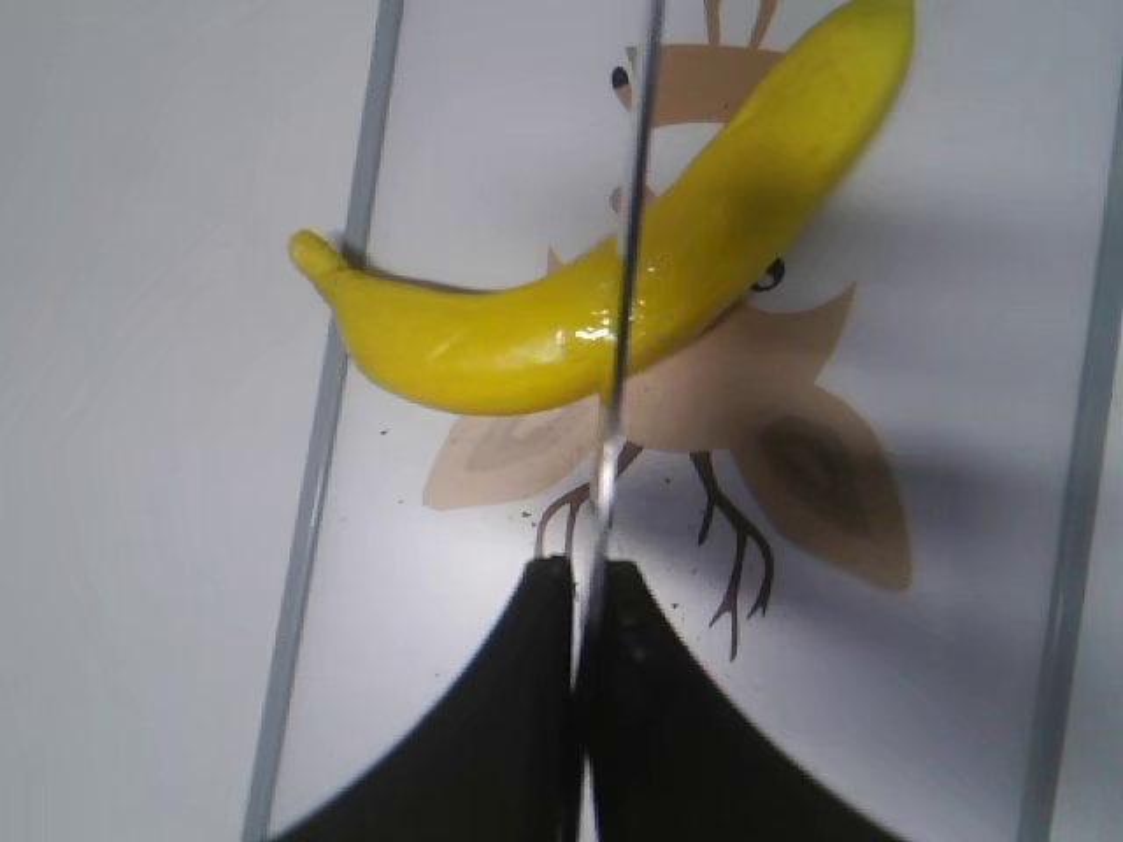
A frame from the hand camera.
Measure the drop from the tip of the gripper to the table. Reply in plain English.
To bring its tips level with the table, the hand must descend 5.2 inches.
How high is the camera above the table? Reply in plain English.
The camera is 10.0 inches above the table.
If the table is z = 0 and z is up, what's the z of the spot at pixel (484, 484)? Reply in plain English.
The spot at pixel (484, 484) is 0.0 inches above the table.
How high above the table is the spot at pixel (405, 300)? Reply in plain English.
The spot at pixel (405, 300) is 1.0 inches above the table.
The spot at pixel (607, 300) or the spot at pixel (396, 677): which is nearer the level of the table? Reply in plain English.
Of the spot at pixel (607, 300) and the spot at pixel (396, 677), the spot at pixel (396, 677) is lower.
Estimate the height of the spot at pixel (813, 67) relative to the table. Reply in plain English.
Measured up from the table, the spot at pixel (813, 67) is at 1.2 inches.
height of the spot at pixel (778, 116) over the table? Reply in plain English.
Relative to the table, the height of the spot at pixel (778, 116) is 1.3 inches.
